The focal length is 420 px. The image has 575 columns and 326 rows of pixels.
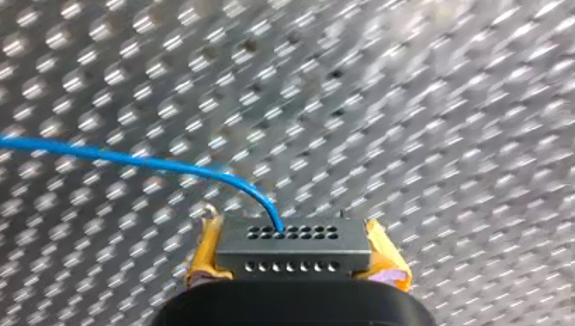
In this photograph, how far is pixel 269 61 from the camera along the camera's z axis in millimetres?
202

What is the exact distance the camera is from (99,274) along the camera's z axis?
0.258 metres

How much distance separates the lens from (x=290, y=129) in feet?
0.718

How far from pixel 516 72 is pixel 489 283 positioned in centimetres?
14.1

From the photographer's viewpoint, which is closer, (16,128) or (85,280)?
(16,128)

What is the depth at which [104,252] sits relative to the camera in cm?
25.1

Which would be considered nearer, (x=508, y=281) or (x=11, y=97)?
(x=11, y=97)

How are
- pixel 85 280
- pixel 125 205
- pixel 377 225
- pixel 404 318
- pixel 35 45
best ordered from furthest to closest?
pixel 85 280
pixel 125 205
pixel 35 45
pixel 377 225
pixel 404 318

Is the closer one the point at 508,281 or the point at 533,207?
the point at 533,207

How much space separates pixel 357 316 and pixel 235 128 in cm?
15.3

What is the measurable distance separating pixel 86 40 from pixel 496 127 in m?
0.206

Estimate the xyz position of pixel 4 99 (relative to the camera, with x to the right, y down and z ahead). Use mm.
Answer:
(-136, -31, 205)

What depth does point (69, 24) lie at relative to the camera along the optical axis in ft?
0.626

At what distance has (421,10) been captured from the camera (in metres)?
0.194

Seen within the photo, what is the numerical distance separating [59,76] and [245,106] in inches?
3.46

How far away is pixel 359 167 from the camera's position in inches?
9.14

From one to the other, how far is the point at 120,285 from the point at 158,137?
108 mm

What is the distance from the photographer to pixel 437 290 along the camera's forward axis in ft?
0.907

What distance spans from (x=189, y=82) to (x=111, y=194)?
0.080m

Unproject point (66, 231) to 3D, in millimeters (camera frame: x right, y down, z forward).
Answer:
(-127, 39, 244)

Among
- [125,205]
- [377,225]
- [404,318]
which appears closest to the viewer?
[404,318]

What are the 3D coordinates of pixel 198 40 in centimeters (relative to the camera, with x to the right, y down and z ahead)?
(-4.1, -5.6, 19.6)

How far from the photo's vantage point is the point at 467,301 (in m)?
0.283
